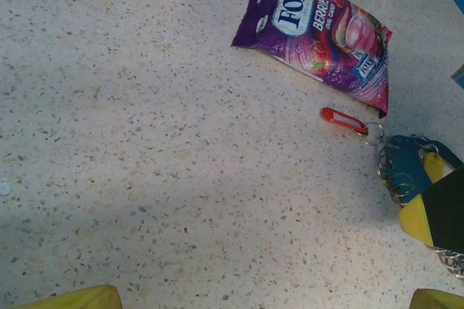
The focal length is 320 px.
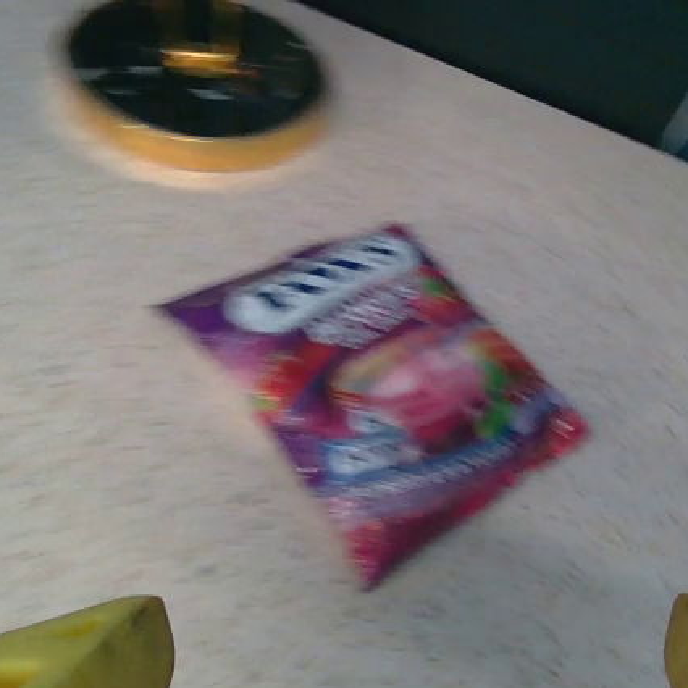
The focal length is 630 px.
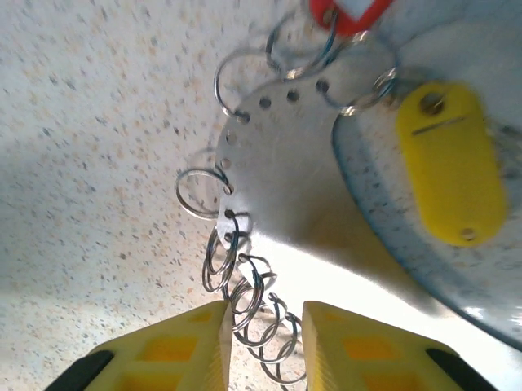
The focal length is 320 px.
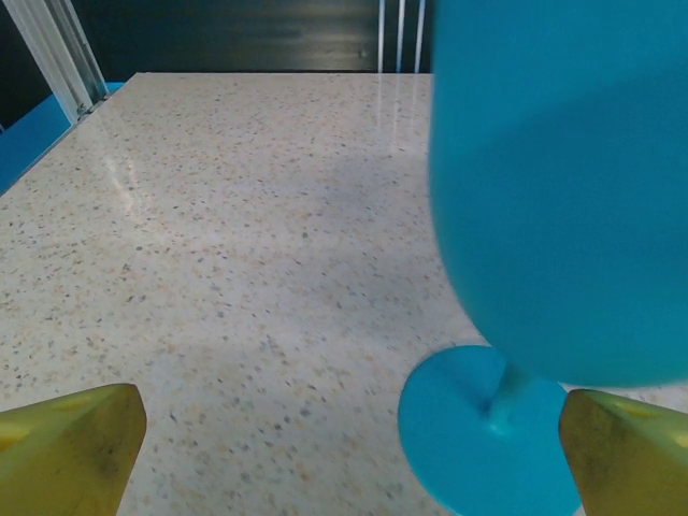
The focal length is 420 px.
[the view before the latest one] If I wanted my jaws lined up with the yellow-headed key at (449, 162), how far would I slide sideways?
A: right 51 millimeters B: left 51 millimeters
A
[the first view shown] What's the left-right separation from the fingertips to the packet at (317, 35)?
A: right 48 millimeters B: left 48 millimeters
A
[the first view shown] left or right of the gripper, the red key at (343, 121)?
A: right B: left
A
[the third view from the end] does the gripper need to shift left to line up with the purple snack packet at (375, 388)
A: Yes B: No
A
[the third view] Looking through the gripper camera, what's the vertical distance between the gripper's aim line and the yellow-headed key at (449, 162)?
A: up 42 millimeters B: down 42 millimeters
A
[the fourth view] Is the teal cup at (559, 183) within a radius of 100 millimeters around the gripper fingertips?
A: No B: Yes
B
